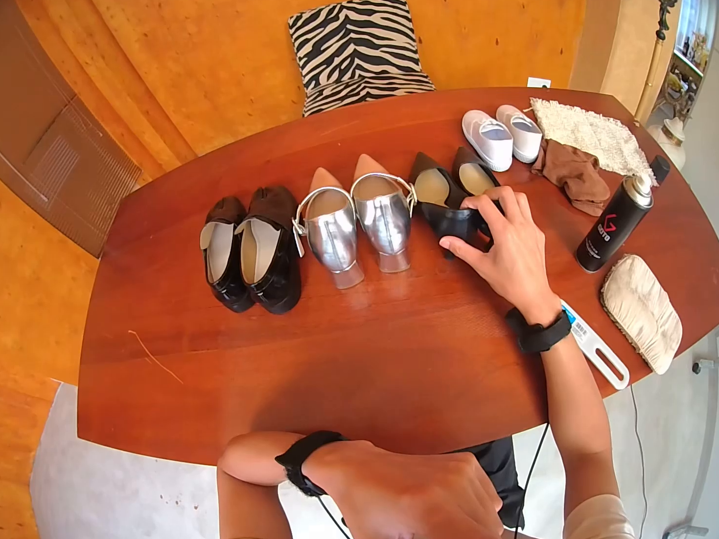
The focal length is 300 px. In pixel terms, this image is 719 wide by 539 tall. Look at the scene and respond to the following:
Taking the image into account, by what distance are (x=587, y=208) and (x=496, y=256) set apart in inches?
11.98

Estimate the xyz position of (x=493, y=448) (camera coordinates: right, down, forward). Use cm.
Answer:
(23.1, 30.1, 41.0)

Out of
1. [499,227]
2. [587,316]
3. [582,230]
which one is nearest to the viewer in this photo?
[499,227]

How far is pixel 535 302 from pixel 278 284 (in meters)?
0.338

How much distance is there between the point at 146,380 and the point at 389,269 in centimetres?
48.0

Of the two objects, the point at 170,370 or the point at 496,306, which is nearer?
the point at 496,306

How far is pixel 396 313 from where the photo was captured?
0.417 meters

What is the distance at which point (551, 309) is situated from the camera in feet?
0.932

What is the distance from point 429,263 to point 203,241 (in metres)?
0.363

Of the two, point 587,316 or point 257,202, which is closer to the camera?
point 587,316

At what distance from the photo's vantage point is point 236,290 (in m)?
0.446

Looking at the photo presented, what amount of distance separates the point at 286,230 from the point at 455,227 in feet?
0.832

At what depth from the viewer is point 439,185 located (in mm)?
480

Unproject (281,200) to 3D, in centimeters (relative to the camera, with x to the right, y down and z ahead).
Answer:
(-13.9, -12.4, 51.6)

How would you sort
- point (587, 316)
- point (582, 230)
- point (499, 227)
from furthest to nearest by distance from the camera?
point (582, 230)
point (587, 316)
point (499, 227)

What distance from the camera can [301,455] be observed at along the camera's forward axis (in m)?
0.195

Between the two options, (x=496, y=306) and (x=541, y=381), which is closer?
(x=541, y=381)

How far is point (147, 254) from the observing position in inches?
23.36

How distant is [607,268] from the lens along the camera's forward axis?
1.209 ft

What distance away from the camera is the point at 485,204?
0.311 metres

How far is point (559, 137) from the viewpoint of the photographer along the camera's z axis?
0.516m

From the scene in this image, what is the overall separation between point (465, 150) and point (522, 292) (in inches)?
12.92

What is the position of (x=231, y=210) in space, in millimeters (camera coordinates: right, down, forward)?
(-244, -116, 536)
